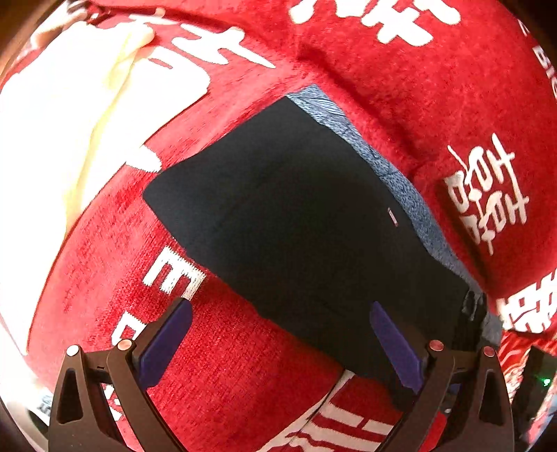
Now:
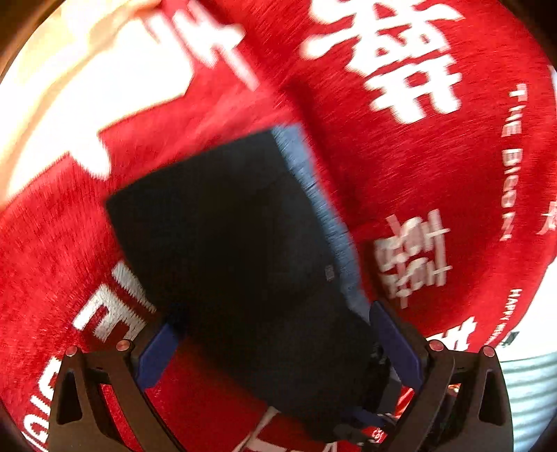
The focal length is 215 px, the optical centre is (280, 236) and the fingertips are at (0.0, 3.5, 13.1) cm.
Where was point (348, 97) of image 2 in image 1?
[355, 42]
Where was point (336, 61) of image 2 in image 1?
[326, 14]
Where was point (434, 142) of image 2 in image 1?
[456, 57]
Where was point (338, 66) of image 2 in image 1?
[330, 18]
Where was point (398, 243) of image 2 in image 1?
[468, 179]
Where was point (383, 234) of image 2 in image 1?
[448, 171]
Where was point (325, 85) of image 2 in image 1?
[329, 39]
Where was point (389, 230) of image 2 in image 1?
[453, 165]
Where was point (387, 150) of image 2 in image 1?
[414, 78]
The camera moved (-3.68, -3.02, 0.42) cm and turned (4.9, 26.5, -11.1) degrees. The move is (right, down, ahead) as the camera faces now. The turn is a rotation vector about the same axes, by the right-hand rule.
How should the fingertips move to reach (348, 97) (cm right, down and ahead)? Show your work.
Match in image 1: (355, 42)
Lens distortion: too large to triangulate
Depth by eye ≈ 19.3 cm
Right of the camera ≈ 7.5 cm
Down from the camera ≈ -15.4 cm
Offset = (right, down, depth) - fingertips = (7.5, -15.4, 19.3) - (0.0, 3.5, 13.1) = (7.5, -18.9, 6.2) cm
Between the fingers? no
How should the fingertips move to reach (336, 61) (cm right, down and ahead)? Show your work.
Match in image 1: (326, 14)
Lens distortion: too large to triangulate
Depth by eye ≈ 16.6 cm
Right of the camera ≈ 6.0 cm
Down from the camera ≈ -18.5 cm
Offset = (right, down, depth) - fingertips = (6.0, -18.5, 16.6) - (0.0, 3.5, 13.1) = (6.0, -22.0, 3.5) cm
Between the fingers? no
